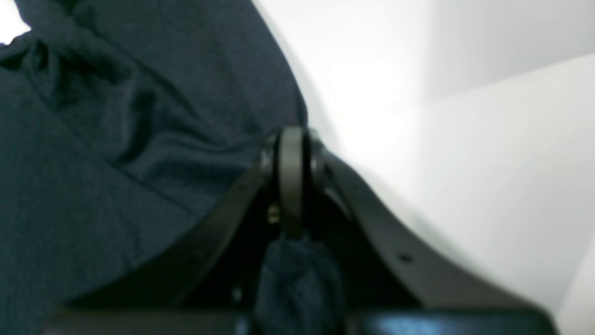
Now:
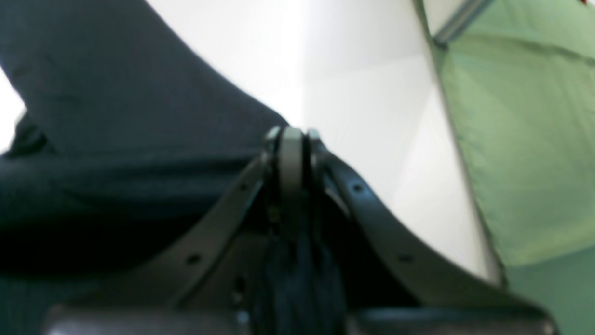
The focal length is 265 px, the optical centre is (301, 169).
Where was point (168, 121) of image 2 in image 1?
[210, 184]
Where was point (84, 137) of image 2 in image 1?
[98, 209]
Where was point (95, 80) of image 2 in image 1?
[110, 114]
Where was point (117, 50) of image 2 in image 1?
[138, 60]
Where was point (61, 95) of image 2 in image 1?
[66, 141]
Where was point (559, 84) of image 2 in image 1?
out of view
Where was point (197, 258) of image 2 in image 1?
on the gripper
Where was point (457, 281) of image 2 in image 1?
on the gripper
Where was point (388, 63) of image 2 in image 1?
[584, 55]
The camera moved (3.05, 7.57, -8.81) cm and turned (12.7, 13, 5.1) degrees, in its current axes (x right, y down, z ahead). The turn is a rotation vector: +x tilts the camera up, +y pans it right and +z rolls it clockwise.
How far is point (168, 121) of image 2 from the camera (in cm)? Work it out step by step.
Match in image 1: (210, 184)
Lens distortion: small
Corrected for the turn = (210, 184) rotated by (-12.7, -13, -5.1) degrees = (134, 263)
Parallax in y = 263 − 121 = 142 px
Pixels from centre = 263 − 169 = 94 px
Depth = (focal length × move down − pixels from centre × move ahead) ÷ parallax = (265 × 7.57 − 94 × (-8.81)) ÷ 142 = (2006.05 − (-828.14)) ÷ 142 = 2834.19 ÷ 142 = 20.0 cm
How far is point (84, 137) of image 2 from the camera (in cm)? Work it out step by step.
Match in image 1: (98, 209)
Lens distortion: small
Corrected for the turn = (98, 209) rotated by (-12.7, -13, -5.1) degrees = (-35, 320)
Parallax in y = 320 − 137 = 183 px
Pixels from centre = 320 − 169 = 151 px
Depth = (focal length × move down − pixels from centre × move ahead) ÷ parallax = (265 × 7.57 − 151 × (-8.81)) ÷ 183 = (2006.05 − (-1330.31)) ÷ 183 = 3336.36 ÷ 183 = 18.2 cm
